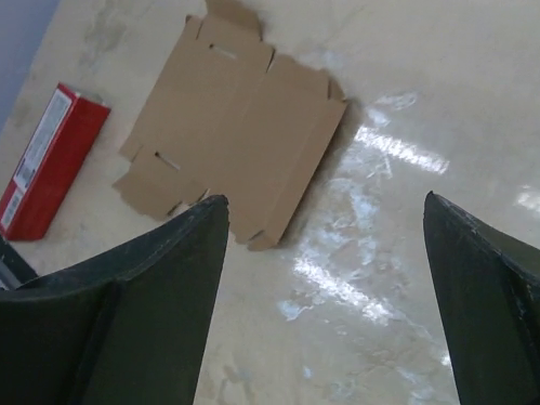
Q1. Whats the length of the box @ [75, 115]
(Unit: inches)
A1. I'd say 7.4 inches.

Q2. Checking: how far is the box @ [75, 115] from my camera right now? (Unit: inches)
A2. Somewhere near 18.6 inches.

